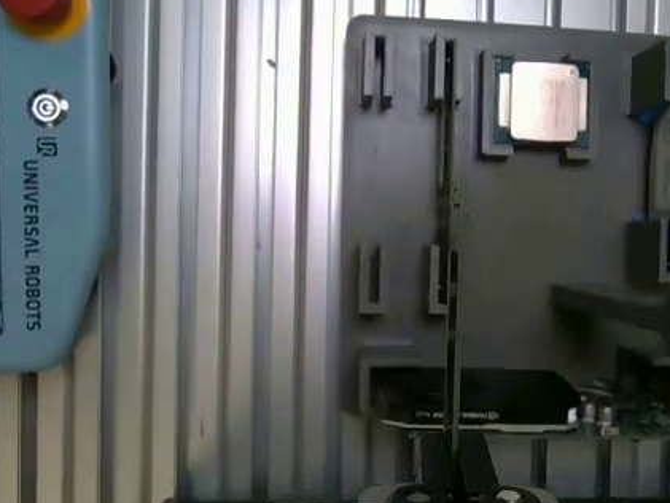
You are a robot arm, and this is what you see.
**Question:** Guess how far the surface at (46, 346) is from the lens. Measure in centimeters. Roughly is fine. Say it as you would aloud.
**Answer:** thirty-one centimetres

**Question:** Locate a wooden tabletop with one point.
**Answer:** wooden tabletop not found

**Question:** Depth of the grey tray seen at (400, 191) from the viewer? Measure in centimeters. Roughly is fine. Say it as you would aloud.
**Answer:** thirty-four centimetres

**Question:** Depth reading at the processor chip seen at (541, 99)? Measure in centimeters. Roughly is fine. Say it as you would aloud.
**Answer:** thirty-three centimetres

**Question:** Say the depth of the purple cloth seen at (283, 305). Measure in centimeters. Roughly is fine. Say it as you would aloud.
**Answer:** no purple cloth in view

**Question:** Give the pixel coordinates of the slatted tabletop.
**Answer:** (212, 287)

